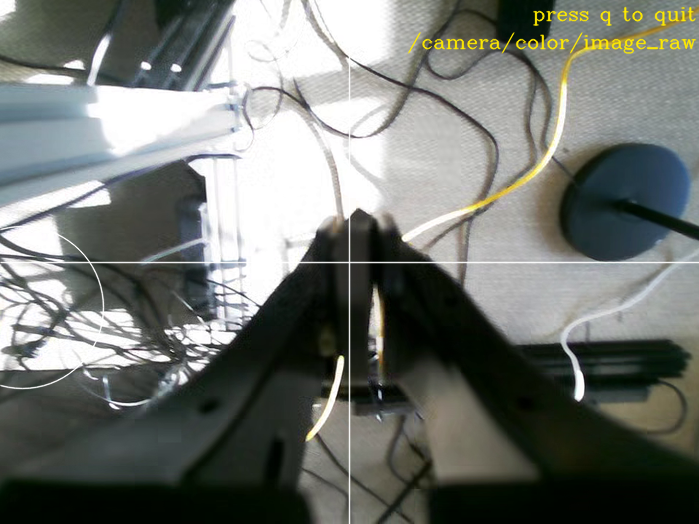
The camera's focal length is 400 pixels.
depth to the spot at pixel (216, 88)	0.509 metres.
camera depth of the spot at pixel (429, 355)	0.079 metres.
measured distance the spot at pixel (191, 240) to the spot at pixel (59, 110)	0.473 metres.
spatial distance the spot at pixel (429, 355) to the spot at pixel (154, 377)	0.898 metres.
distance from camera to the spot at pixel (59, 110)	0.232 metres.
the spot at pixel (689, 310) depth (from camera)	0.823 metres.
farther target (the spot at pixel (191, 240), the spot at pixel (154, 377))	The spot at pixel (154, 377).
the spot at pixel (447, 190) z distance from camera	0.717 metres.
